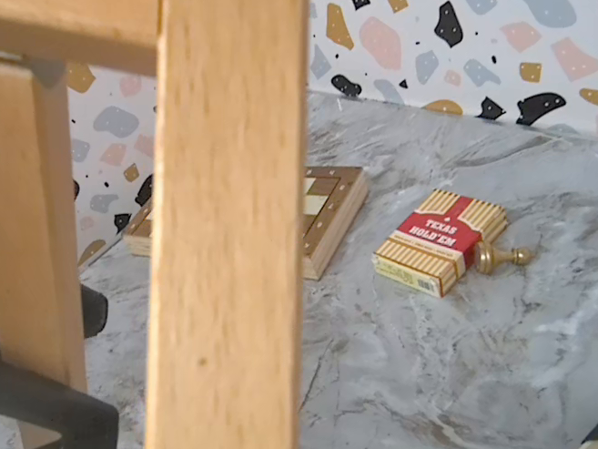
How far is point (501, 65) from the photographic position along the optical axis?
65.9 centimetres

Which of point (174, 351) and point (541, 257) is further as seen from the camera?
point (541, 257)

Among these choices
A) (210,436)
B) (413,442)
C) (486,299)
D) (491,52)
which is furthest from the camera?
(491,52)

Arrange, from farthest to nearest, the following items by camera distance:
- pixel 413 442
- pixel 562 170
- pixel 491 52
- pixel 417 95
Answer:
pixel 417 95 → pixel 491 52 → pixel 562 170 → pixel 413 442

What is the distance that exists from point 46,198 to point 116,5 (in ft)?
0.169

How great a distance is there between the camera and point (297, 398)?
7.4cm

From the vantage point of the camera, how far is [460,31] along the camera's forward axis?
26.34 inches

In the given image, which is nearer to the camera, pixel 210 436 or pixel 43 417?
pixel 210 436

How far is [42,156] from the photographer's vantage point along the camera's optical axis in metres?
0.111

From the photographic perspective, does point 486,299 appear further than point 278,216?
Yes

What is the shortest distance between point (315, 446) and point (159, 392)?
0.379 meters

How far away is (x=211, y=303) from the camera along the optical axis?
0.073 meters

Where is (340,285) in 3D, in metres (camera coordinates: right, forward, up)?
(0.032, 0.544, -0.052)

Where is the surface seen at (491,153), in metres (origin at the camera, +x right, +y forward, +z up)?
(0.176, 0.625, 0.058)

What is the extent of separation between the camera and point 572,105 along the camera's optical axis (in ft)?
2.074

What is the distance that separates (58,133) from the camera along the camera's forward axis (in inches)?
4.54

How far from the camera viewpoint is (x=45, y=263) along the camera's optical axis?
0.127 metres

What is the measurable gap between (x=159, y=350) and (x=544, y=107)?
64.1cm

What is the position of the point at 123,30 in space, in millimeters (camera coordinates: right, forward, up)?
(-23, 79, 23)

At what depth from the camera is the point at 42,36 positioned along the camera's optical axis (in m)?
0.080

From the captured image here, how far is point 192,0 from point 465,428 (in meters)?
0.385

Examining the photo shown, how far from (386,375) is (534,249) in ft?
0.515

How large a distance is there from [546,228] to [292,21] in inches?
19.27
